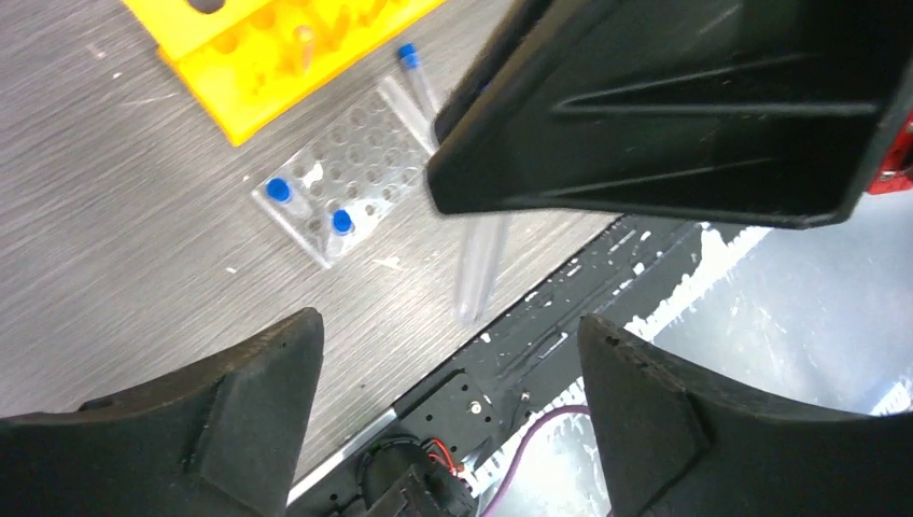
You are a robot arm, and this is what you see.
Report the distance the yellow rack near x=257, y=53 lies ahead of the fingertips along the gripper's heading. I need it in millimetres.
~237 mm
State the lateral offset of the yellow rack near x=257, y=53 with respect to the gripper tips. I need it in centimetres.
13.6 cm left
